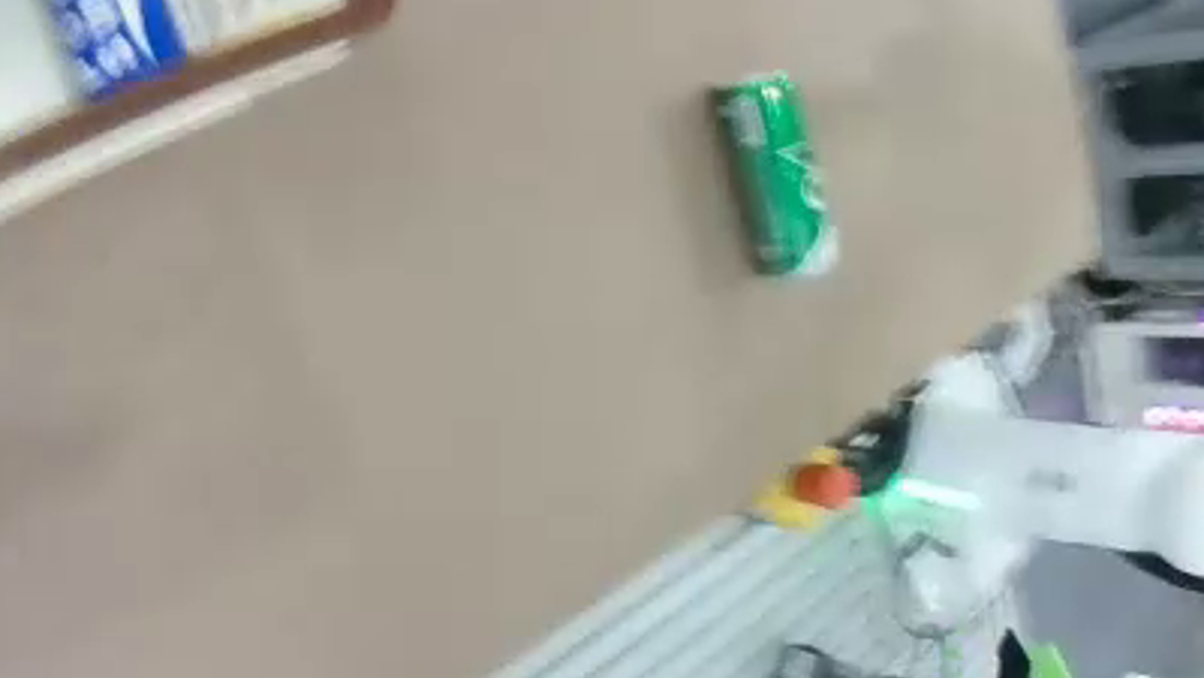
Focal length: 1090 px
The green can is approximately 53 millimeters in width.
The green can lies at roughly 667 millimeters from the camera.
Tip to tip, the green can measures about 131 millimeters.
